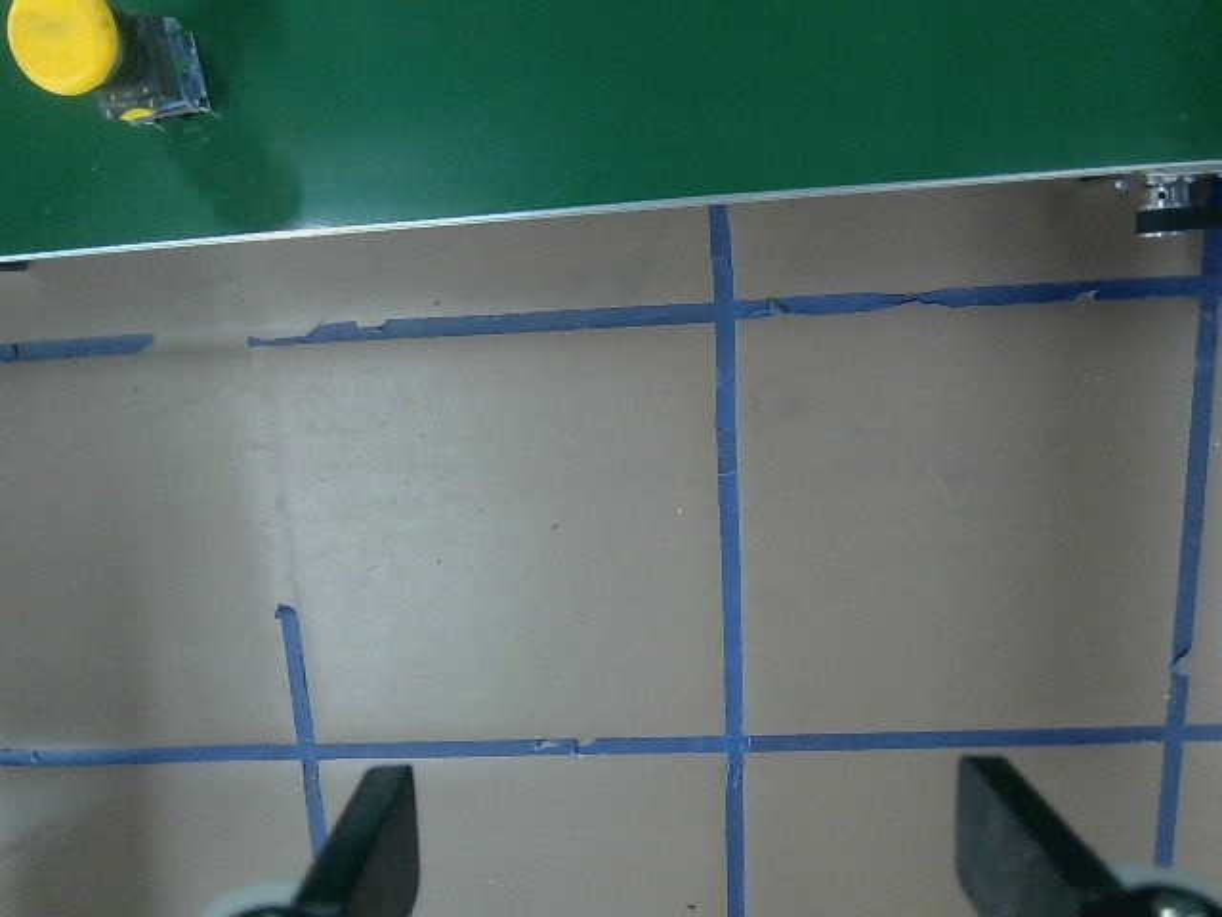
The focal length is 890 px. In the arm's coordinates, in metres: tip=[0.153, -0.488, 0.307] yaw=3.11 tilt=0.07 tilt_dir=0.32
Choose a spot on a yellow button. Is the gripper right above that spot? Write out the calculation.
Yellow button: pixel (62, 39)
Spot straight below the gripper: (676, 488)
Error right in the image ≈ -0.223 m
Error up in the image ≈ 0.192 m
Image right, in the arm's axes = (cos(yaw), sin(yaw)) = (cos(3.11), sin(3.11)) = (-1.000, 0.032)
Image up, in the arm's axes = (-sin(yaw), cos(yaw)) = (-0.032, -1.000)
Move = error right × image right + error up × image up = -0.223 × (-1.000, 0.032) + 0.192 × (-0.032, -1.000) = (0.217, -0.199) m
New position = tip + move = (0.153, -0.488) + (0.217, -0.199) = (0.370, -0.687) m
Length of the move = √(0.217² + (-0.199)²) = 0.294 m
Lined up (within 0.02 m)? 0.294 ≥ 0.02, so no
